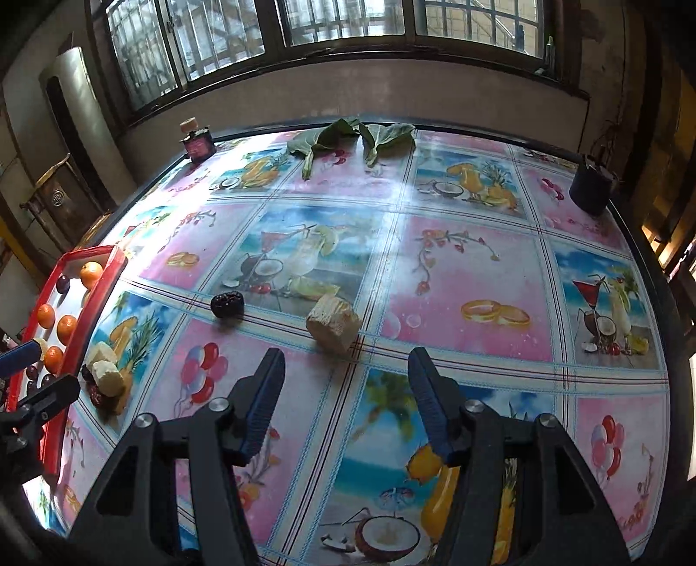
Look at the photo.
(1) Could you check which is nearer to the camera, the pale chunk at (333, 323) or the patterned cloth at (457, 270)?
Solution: The pale chunk is the nearer one.
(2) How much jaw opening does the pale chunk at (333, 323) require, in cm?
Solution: About 3.0 centimeters across.
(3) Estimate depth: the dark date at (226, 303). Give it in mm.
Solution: Roughly 180 millimeters.
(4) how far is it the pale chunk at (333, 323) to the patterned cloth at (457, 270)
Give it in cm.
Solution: Best guess: 11.0 centimeters.
